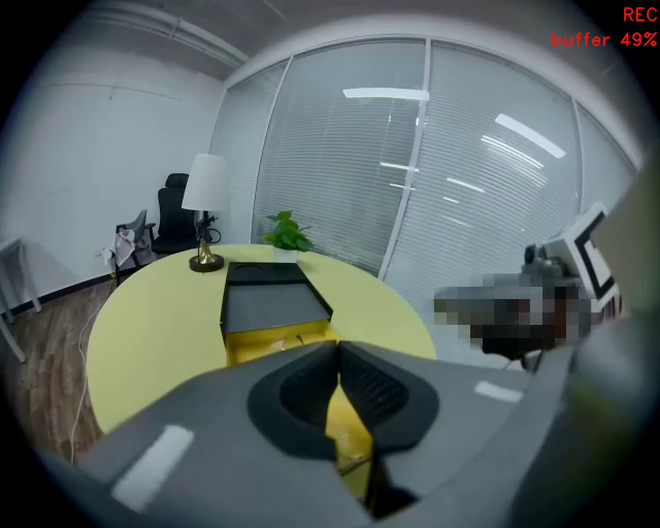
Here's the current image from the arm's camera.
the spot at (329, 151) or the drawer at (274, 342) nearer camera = the drawer at (274, 342)
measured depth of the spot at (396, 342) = 13.9 inches
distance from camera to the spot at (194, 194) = 13.6 inches
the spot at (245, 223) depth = 48.2 inches
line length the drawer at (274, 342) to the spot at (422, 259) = 30.8 inches
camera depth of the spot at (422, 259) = 29.8 inches
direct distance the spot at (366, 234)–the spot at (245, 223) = 40.5 inches
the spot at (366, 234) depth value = 33.5 inches
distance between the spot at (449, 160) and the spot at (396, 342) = 34.2 inches
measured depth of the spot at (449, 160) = 23.0 inches
